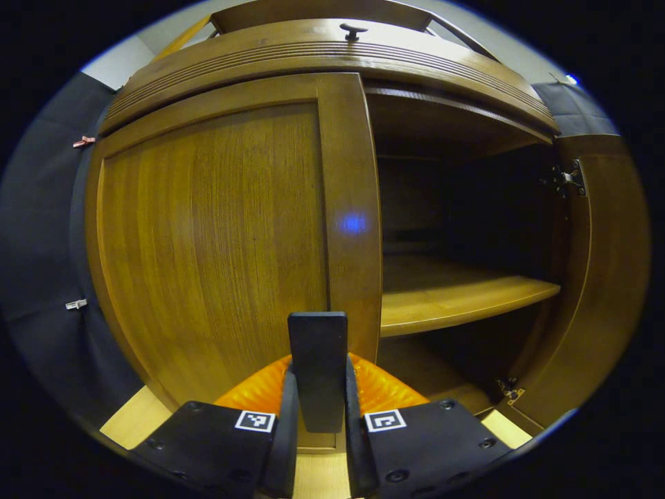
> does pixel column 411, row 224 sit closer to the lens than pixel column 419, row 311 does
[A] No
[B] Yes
[A]
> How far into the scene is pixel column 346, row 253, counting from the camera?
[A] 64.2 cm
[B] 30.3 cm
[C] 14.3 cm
[C]
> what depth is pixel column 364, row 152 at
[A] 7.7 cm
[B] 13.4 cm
[B]
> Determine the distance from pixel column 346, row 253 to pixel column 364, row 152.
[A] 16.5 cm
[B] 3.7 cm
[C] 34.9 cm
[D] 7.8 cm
[D]
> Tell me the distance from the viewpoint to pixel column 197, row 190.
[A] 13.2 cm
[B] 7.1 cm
[A]
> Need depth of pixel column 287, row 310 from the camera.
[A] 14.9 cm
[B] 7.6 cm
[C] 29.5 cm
[A]
